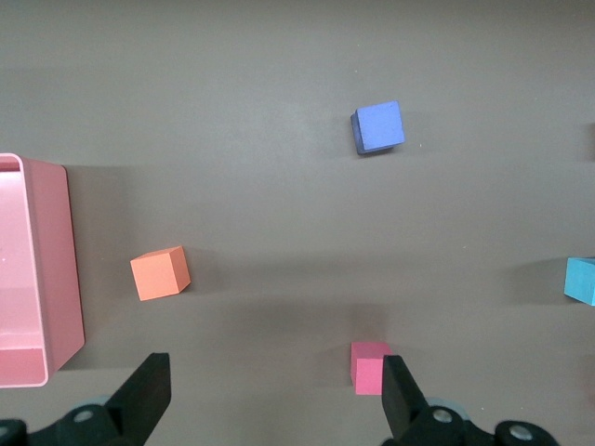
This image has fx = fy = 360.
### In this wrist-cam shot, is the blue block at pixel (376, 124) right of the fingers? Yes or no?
yes

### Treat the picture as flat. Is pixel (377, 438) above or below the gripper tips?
below

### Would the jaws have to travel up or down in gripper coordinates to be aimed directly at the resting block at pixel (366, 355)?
down

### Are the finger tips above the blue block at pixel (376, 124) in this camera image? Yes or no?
no

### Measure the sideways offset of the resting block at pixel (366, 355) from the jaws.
right: 111 millimeters

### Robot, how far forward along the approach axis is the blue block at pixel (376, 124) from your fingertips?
354 millimeters

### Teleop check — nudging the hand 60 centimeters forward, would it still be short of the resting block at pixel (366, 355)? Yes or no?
no

